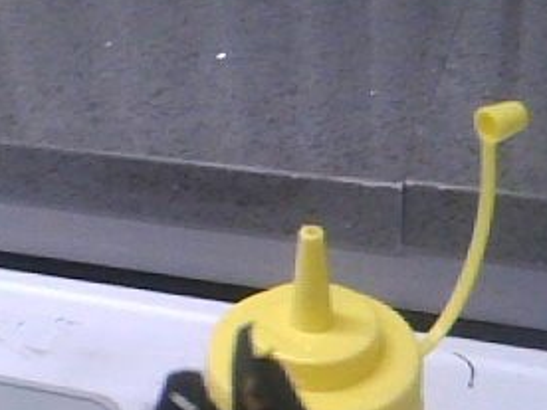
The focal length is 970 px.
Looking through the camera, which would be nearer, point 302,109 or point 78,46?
point 302,109

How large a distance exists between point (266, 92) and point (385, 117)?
8.1 cm

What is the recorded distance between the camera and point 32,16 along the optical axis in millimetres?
741

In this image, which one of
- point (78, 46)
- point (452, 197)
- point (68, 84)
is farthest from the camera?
point (78, 46)

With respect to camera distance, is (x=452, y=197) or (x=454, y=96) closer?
(x=452, y=197)

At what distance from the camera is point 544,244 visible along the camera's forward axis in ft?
1.63

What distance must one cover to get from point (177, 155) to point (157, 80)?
0.356 ft

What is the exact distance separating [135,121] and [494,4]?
12.20 inches

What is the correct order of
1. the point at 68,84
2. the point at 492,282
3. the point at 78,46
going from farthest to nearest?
the point at 78,46 → the point at 68,84 → the point at 492,282

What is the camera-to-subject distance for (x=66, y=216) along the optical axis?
0.58 m

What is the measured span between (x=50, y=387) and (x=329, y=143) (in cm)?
20.1

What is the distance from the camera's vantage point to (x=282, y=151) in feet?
1.75

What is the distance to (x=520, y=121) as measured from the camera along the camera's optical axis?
11.12 inches

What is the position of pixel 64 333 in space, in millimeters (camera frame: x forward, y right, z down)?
(554, -119, 74)

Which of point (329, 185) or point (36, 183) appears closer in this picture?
point (329, 185)

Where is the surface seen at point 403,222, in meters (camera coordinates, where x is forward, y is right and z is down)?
(0.509, 0.067, 0.009)

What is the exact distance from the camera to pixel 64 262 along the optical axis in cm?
60.1

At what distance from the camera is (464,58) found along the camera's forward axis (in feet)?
2.11

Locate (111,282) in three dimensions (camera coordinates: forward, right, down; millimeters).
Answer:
(598, -100, 48)

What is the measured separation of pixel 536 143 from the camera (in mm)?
536

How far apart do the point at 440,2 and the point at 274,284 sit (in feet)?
0.96

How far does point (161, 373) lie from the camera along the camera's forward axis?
0.52 m

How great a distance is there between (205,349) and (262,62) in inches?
8.19
